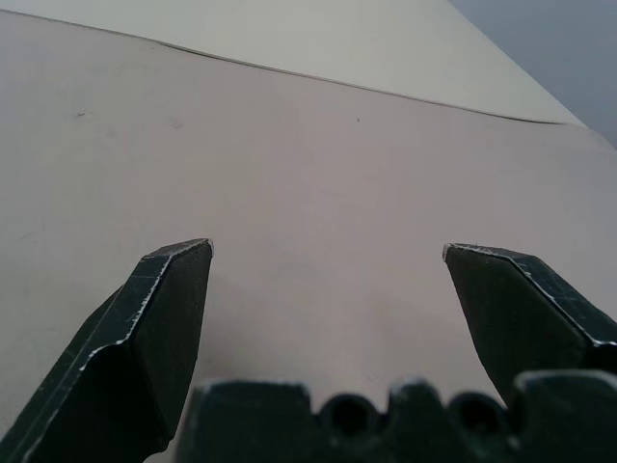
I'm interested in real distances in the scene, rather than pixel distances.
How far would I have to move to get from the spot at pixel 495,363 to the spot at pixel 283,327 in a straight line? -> The 3D distance between the spot at pixel 495,363 and the spot at pixel 283,327 comes to 6.2 cm.
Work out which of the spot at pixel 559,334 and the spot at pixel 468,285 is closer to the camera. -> In the depth comparison of the spot at pixel 559,334 and the spot at pixel 468,285, the closer one is the spot at pixel 559,334.
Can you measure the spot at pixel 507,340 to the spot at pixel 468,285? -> The direct distance between the spot at pixel 507,340 and the spot at pixel 468,285 works out to 1.8 cm.
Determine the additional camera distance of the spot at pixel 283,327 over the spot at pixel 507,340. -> The additional distance from the camera to the spot at pixel 283,327, beyond the spot at pixel 507,340, is 4.5 cm.
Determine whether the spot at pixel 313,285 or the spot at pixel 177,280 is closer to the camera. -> In the comparison between the spot at pixel 313,285 and the spot at pixel 177,280, the closer to the camera is the spot at pixel 177,280.
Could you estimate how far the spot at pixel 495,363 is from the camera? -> Relative to the camera, the spot at pixel 495,363 sits at a depth of 8.0 cm.
